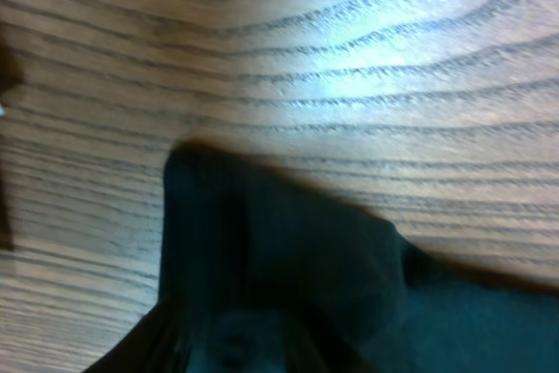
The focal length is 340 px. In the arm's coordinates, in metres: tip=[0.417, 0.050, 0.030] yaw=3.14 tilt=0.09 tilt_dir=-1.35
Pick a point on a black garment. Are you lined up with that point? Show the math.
Black garment: pixel (301, 291)
Where the gripper would land: (238, 249)
Gap right in the picture ≈ 0.024 m
Gap up in the picture ≈ -0.016 m
Picture right, in the arm's axes = (cos(yaw), sin(yaw)) = (cos(3.14), sin(3.14)) = (-1.000, 0.002)
Picture up, in the arm's axes = (-sin(yaw), cos(yaw)) = (-0.002, -1.000)
Move = gap right × picture right + gap up × picture up = 0.024 × (-1.000, 0.002) + (-0.016) × (-0.002, -1.000) = (-0.024, 0.016) m
New position = tip + move = (0.417, 0.050) + (-0.024, 0.016) = (0.393, 0.066) m
Distance to move = √((-0.024)² + 0.016²) = 0.029 m
Lined up (within 0.02 m)? 0.029 ≥ 0.02, so no
